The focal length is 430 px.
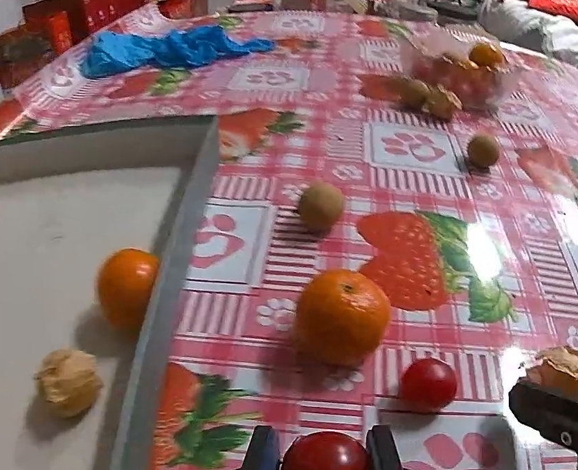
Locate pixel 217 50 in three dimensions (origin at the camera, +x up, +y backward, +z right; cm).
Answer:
(22.3, -47.2, -8.6)

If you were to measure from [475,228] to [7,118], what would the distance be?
0.415 metres

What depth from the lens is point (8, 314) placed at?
192 millimetres

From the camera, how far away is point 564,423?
0.380ft

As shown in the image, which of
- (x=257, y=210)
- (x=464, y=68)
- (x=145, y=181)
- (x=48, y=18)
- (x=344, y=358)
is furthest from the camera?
(x=48, y=18)

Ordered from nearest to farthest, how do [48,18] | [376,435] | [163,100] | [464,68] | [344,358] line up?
[376,435] → [344,358] → [464,68] → [163,100] → [48,18]

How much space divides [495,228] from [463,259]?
0.142 ft

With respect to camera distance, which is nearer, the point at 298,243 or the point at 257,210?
the point at 298,243

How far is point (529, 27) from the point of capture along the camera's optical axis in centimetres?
172.9

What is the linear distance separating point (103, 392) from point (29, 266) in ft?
0.348

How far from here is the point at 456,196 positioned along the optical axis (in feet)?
0.874

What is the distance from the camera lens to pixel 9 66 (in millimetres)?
1525

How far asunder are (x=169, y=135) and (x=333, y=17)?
1.528ft

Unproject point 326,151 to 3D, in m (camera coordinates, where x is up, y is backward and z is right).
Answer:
(0.060, -0.303, 0.026)

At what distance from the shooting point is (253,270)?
0.706ft

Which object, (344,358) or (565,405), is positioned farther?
(344,358)

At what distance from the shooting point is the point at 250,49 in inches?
19.43

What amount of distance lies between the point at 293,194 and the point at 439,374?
0.482 feet

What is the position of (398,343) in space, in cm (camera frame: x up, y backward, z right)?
(-4.8, -18.2, 4.9)

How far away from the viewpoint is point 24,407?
15.3 cm

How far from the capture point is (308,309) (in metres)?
0.162

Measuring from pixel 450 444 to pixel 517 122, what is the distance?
1.120 feet

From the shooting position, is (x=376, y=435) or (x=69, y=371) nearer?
(x=376, y=435)
